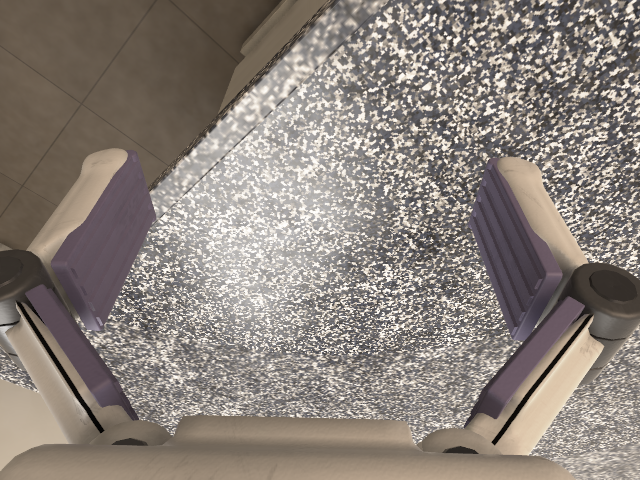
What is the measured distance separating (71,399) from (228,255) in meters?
0.50

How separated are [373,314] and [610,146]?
1.139 ft

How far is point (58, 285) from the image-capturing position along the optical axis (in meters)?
0.10

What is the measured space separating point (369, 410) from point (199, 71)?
1.04m

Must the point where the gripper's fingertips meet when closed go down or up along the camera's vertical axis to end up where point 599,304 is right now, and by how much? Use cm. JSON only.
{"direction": "down", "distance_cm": 2.8}

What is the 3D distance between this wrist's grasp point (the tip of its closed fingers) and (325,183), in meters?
0.36

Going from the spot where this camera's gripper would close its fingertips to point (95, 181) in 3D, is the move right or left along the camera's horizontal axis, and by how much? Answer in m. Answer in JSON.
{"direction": "left", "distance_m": 0.054}

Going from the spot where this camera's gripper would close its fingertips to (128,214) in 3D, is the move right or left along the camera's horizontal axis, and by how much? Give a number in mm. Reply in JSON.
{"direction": "left", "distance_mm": 49}

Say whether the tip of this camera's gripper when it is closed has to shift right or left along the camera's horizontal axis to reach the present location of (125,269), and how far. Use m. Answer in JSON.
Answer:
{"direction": "left", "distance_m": 0.049}

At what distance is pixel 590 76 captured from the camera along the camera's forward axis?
1.337 feet

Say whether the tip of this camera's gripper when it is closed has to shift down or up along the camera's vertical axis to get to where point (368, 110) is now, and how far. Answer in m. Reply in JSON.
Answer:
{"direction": "up", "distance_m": 0.107}

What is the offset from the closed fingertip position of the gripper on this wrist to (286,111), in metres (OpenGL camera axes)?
(-0.030, 0.106, -0.301)

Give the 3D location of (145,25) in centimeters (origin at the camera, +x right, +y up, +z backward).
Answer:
(-47.5, 58.3, -125.1)

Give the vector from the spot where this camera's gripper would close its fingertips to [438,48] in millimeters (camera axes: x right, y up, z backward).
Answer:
(104, 148, -258)

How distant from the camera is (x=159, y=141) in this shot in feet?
4.92

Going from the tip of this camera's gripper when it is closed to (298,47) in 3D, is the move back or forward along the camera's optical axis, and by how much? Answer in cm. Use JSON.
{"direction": "forward", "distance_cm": 25.4}

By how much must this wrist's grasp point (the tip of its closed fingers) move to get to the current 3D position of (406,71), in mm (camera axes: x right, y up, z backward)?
(79, 134, -273)

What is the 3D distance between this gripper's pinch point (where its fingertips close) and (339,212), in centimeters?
38.6

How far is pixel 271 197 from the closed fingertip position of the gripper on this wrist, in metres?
0.38

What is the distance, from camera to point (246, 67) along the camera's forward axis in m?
1.14
